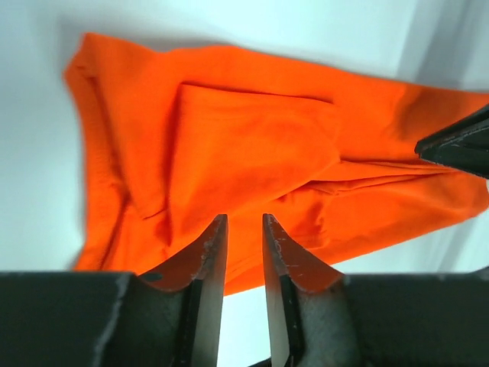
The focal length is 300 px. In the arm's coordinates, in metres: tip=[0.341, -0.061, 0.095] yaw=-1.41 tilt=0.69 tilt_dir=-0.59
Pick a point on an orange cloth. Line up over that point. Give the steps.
Orange cloth: at (197, 134)
Going straight down, the gripper lands at: (194, 172)
Offset right in the image ~ 0.005 m
Offset up in the image ~ 0.026 m
Image right, in the arm's axes = (cos(yaw), sin(yaw)) = (cos(-1.41), sin(-1.41)) = (0.160, -0.987)
Image up, in the arm's axes = (-sin(yaw), cos(yaw)) = (0.987, 0.160)
Move = offset right * image right + offset up * image up = 0.005 * (0.160, -0.987) + 0.026 * (0.987, 0.160) = (0.026, -0.001) m
New position = tip + move = (0.341, -0.061) + (0.026, -0.001) = (0.367, -0.062) m
Distance to move = sqrt(0.026**2 + (-0.001)**2) = 0.026 m
Lined up before the move (within 0.02 m)? 0.026 >= 0.02, so no
